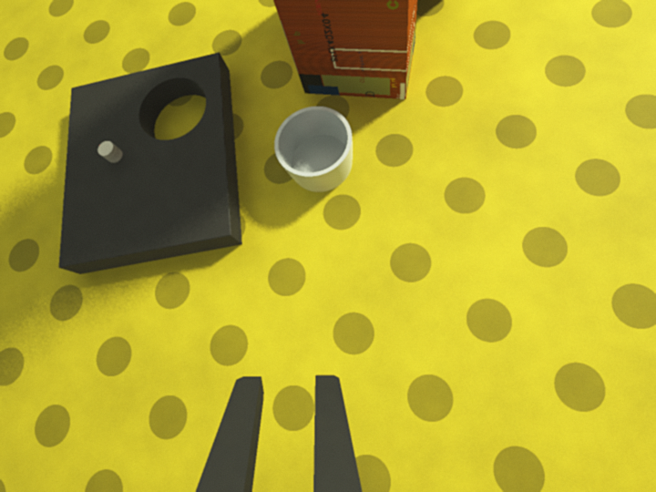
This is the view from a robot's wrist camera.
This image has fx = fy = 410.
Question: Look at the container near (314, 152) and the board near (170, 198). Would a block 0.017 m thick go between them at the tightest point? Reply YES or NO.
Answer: YES

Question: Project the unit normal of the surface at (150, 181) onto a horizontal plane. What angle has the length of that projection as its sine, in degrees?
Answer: 0

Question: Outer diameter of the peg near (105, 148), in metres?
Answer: 0.011

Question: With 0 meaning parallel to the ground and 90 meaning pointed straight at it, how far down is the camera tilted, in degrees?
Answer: 71

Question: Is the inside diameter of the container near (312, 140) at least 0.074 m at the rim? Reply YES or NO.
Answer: NO

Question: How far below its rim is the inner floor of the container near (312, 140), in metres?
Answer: 0.025

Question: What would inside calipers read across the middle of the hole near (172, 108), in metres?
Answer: 0.050

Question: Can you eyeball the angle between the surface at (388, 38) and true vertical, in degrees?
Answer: 0

